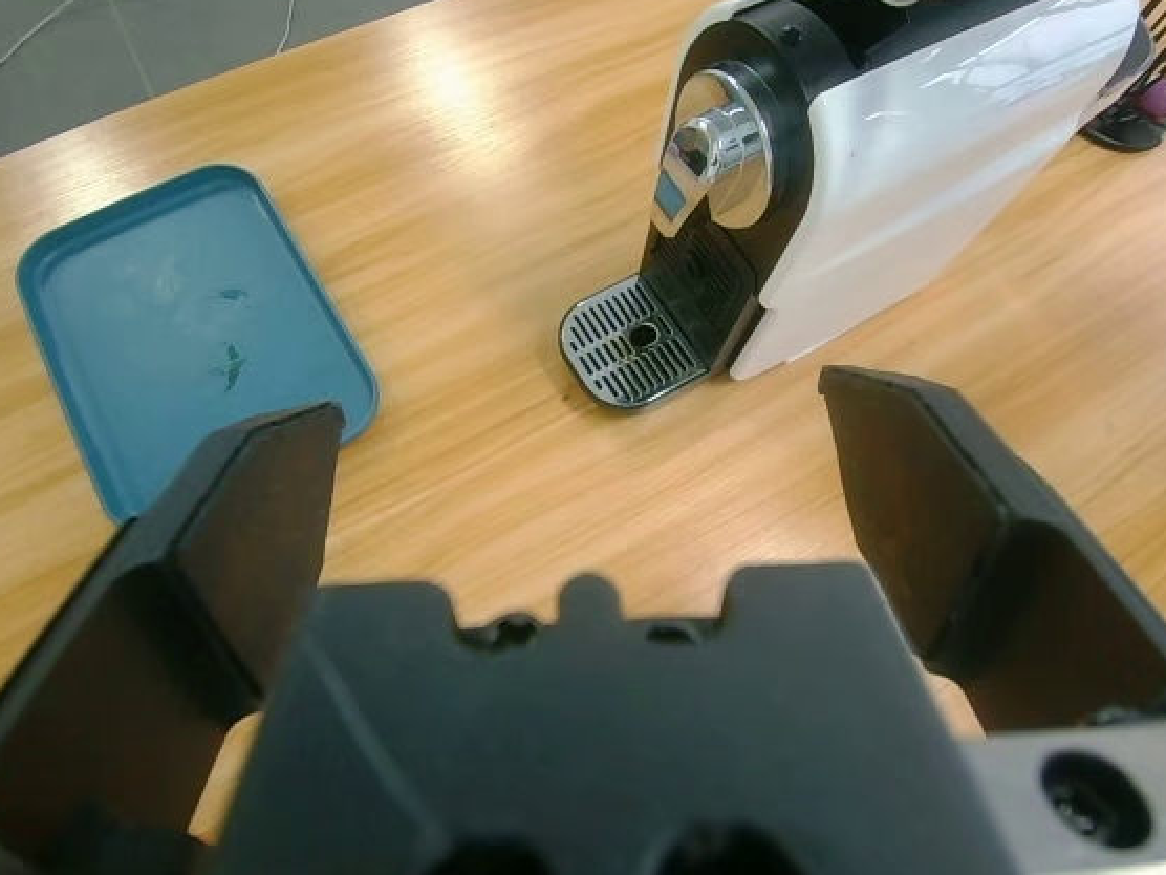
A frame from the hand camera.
[request] The perforated drip tray located at 628,351 — how wide is it in reality? A rough figure will do.
[reply] roughly 7 cm
[request] At what distance from the camera does the blue tray located at 185,319 appear? A rough figure will do.
[reply] 41 cm, roughly.
[request] How far does the white coffee machine lie from the point of view of this shot? A rough figure will do.
[reply] The depth is 24 cm.
[request] distance from camera to the perforated drip tray located at 628,351? A rough figure will do.
[reply] Close to 40 cm.
